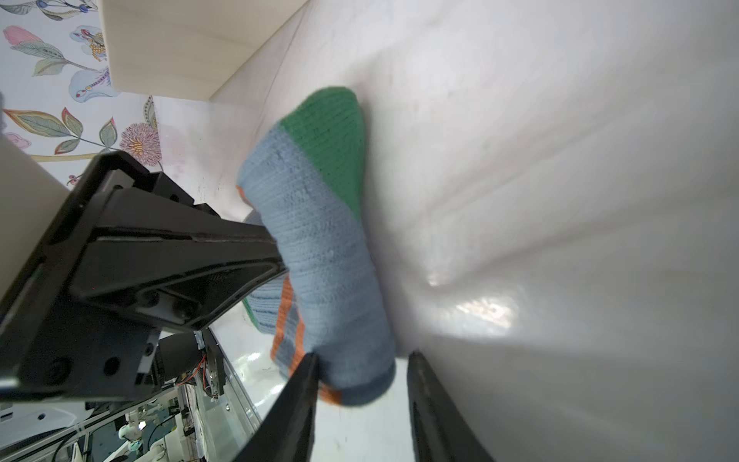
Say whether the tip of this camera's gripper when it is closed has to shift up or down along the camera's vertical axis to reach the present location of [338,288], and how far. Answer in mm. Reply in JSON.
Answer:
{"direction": "up", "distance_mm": 28}

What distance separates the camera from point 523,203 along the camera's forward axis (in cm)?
6.4

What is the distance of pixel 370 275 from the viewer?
95mm

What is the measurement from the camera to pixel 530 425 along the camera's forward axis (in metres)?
0.072

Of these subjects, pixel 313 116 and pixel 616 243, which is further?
pixel 313 116

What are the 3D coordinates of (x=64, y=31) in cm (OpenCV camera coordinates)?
(-58.0, -34.5, 50.6)

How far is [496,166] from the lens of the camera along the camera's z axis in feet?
0.221

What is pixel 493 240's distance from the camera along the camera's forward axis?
2.82 inches

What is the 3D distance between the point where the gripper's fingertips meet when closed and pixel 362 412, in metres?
0.057

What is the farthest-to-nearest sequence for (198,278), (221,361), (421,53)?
(221,361) > (198,278) > (421,53)

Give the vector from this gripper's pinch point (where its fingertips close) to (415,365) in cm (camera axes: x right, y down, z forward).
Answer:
(1.9, -0.5, -1.0)

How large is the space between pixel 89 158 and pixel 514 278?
2.632 ft

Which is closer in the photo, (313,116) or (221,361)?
(313,116)

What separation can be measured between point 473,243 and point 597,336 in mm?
33

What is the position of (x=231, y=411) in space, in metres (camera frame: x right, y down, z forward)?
(-0.180, 0.254, 0.364)

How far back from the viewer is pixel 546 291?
0.064 metres

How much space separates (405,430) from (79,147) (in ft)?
2.563

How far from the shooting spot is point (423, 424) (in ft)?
0.245

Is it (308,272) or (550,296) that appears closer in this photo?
(550,296)

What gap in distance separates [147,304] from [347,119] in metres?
0.111

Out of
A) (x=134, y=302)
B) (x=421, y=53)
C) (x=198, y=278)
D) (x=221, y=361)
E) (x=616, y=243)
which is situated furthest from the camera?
(x=221, y=361)

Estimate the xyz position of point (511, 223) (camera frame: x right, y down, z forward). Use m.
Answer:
(0.040, 0.001, 0.067)

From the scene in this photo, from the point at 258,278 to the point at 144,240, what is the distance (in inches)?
1.86

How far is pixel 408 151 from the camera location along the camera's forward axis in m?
0.087

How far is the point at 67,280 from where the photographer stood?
0.094 m

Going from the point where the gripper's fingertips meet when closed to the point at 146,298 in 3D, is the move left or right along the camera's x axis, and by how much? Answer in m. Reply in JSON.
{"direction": "left", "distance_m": 0.087}

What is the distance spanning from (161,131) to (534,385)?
27.25 inches
